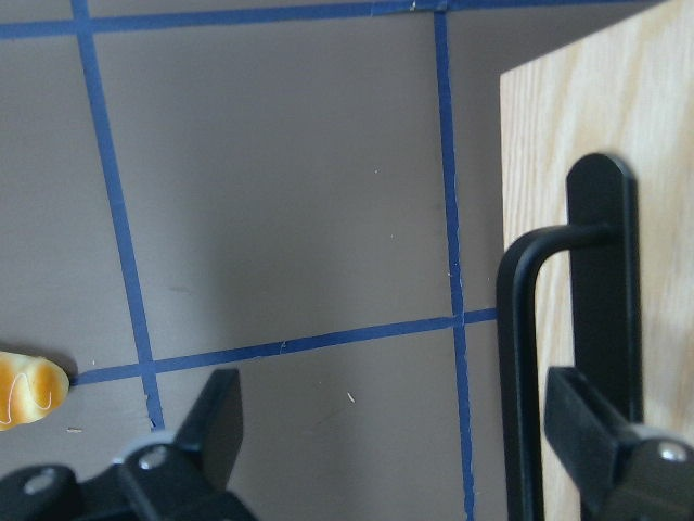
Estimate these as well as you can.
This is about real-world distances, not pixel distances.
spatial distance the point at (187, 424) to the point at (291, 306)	0.27 m
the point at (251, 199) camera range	0.36 m
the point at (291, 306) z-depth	0.38 m
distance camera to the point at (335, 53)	0.36 m
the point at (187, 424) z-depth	0.11 m
